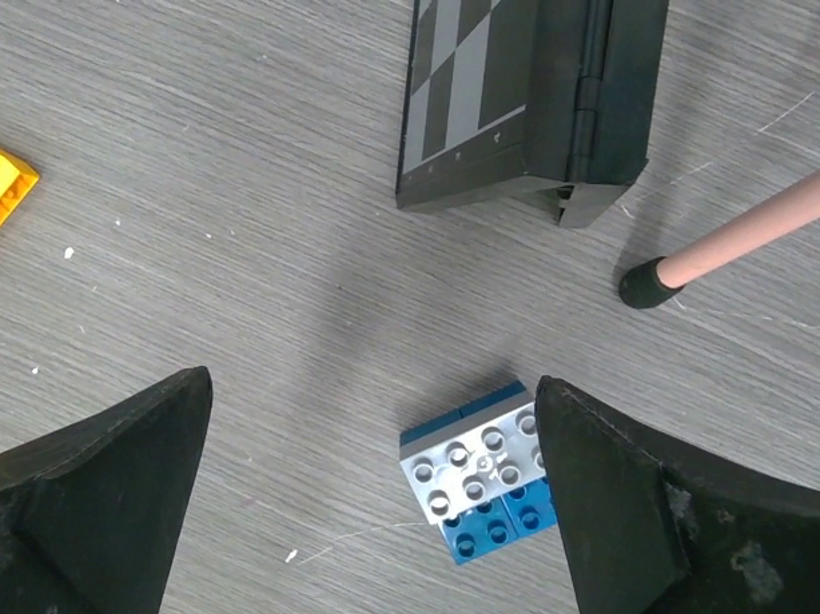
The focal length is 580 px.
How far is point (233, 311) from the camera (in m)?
0.280
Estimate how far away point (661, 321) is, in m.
0.271
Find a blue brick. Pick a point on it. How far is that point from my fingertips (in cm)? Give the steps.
Where the fingertips would meet: pixel (367, 387), depth: about 14.9 cm
Blue brick: pixel (477, 533), depth: about 26.6 cm
Ahead = object depth - fingertip depth = 26.6 - 14.9 = 11.7 cm
Right of the fingertips: about 4.8 cm
Down from the fingertips: about 8.1 cm
Total distance = sqrt(ahead^2 + right^2 + down^2) = sqrt(11.7^2 + 4.8^2 + 8.1^2) = 15.0 cm
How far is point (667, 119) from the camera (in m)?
0.261
